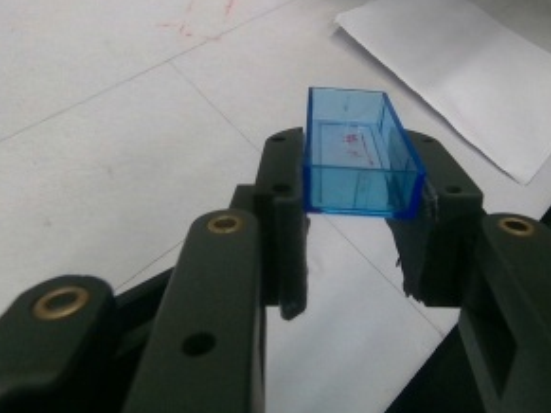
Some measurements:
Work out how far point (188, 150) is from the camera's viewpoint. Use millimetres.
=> roughly 207 mm
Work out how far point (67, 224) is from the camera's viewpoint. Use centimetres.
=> roughly 18.5 cm
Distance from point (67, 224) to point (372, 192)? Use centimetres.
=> roughly 14.5 cm
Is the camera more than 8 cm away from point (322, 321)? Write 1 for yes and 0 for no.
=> 1
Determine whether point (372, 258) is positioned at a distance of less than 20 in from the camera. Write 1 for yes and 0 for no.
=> 1
